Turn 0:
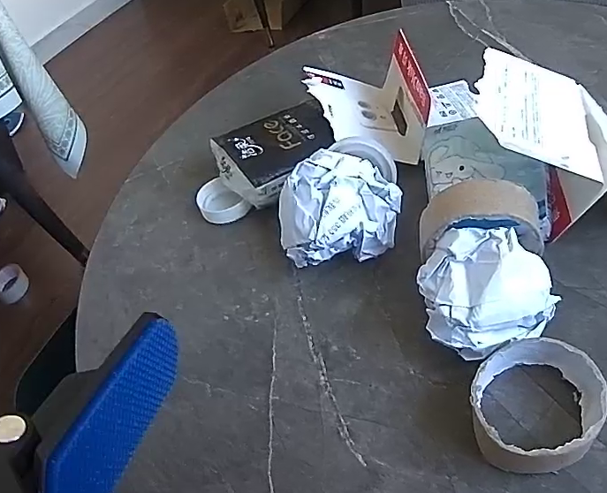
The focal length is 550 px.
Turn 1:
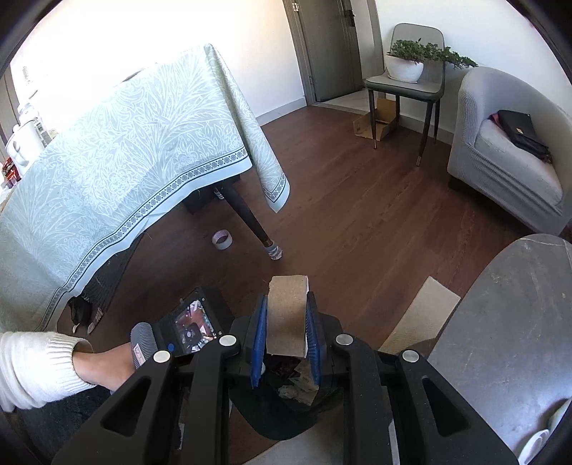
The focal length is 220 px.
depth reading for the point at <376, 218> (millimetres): 834
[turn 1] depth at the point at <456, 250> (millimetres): 654
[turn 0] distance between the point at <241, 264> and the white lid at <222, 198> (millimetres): 48
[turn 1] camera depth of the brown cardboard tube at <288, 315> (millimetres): 103
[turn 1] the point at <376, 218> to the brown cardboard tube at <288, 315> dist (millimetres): 827
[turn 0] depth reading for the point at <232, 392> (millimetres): 221
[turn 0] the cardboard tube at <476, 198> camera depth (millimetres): 200
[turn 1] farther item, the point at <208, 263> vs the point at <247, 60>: point at <247, 60>
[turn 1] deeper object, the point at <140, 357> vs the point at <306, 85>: point at <306, 85>
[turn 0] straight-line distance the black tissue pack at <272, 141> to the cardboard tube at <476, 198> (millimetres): 122
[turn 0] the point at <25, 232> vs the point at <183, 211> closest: point at <183, 211>
